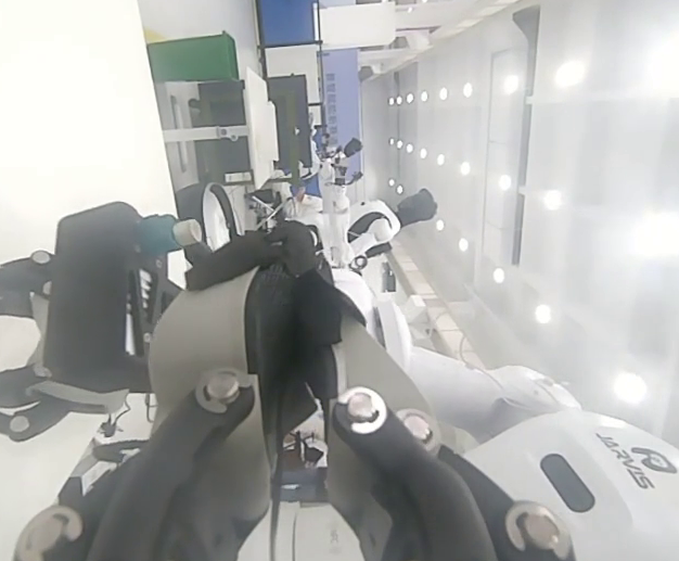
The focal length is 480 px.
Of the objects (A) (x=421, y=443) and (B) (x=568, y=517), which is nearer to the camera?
(A) (x=421, y=443)

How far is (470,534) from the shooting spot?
7.1 cm

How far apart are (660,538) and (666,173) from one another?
5201 mm

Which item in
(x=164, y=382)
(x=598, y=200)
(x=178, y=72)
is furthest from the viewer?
(x=598, y=200)

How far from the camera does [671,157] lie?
15.235ft

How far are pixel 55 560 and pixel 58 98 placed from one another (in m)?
0.555

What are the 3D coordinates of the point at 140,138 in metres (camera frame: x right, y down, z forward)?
(-0.310, -0.218, 0.721)

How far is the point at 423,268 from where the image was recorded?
292.37 inches

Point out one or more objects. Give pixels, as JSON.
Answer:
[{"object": "thin black zip tie", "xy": [277, 560]}]

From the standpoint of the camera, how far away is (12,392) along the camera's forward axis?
22.1 centimetres

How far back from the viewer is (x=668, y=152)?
4657 mm

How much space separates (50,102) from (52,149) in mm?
49

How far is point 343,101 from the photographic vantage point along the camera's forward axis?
6.489 metres

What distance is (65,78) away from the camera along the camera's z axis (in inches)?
20.30

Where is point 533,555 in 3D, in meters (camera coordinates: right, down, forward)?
(0.027, 0.040, 0.072)

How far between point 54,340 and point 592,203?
19.643 ft

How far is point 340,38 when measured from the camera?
20.857ft

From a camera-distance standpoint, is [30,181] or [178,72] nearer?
[30,181]
